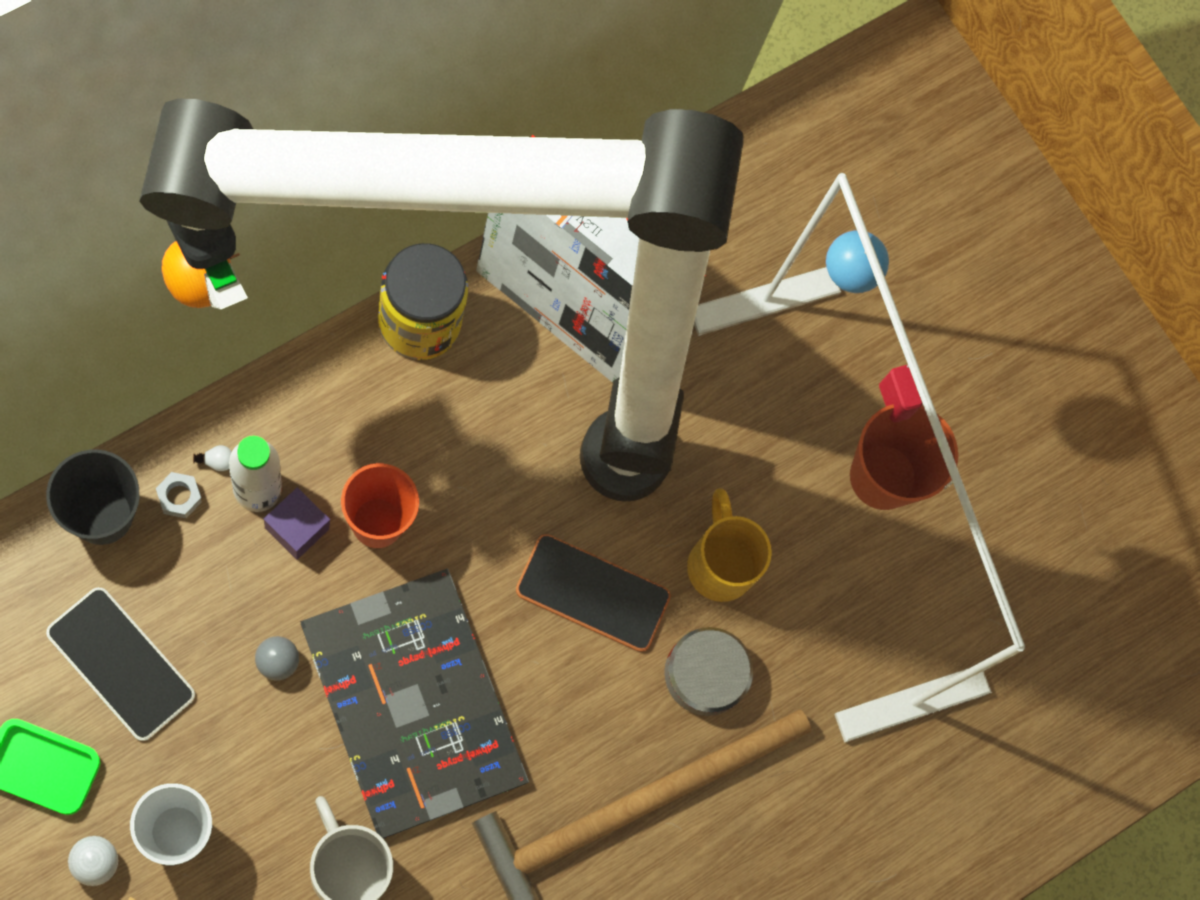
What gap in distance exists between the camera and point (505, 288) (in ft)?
7.486

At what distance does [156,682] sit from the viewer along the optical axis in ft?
7.053

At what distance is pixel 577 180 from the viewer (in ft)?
5.081

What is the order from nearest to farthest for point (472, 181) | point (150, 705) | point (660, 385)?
point (472, 181) < point (660, 385) < point (150, 705)

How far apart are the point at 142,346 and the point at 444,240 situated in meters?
0.491

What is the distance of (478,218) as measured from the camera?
294.9 centimetres

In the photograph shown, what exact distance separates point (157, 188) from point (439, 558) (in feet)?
2.194

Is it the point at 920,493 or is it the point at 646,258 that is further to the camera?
the point at 920,493

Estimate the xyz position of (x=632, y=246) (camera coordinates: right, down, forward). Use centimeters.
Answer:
(3.0, -18.7, 203.7)

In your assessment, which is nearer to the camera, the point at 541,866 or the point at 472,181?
the point at 472,181

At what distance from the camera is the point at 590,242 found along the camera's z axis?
2.033 m

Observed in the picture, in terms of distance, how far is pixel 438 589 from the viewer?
2.199m

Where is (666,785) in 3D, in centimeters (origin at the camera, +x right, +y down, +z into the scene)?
(6.5, 32.8, 216.9)

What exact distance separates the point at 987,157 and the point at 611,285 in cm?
55.7

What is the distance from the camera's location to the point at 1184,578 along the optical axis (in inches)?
91.11

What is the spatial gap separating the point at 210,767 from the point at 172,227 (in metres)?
0.593

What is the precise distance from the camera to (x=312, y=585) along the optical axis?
2200mm
